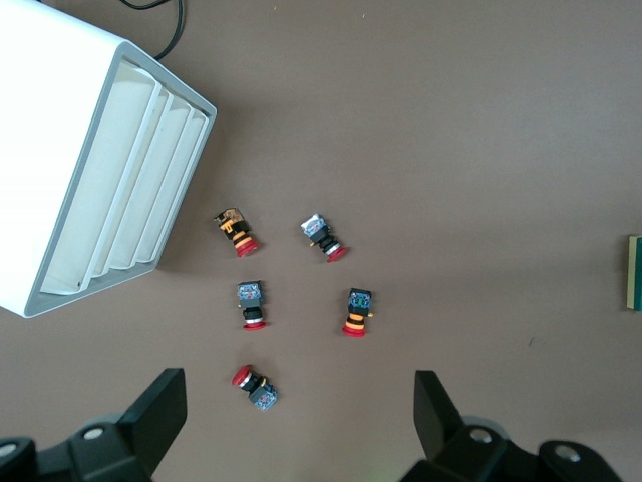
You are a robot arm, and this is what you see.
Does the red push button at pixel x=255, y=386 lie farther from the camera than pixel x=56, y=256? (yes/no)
Yes

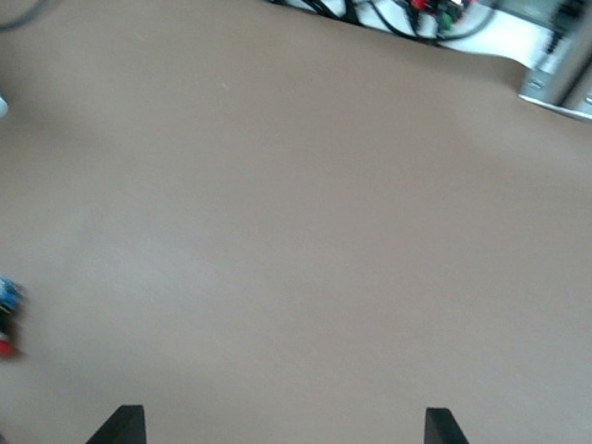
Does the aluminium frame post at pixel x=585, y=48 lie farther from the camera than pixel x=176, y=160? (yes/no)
No

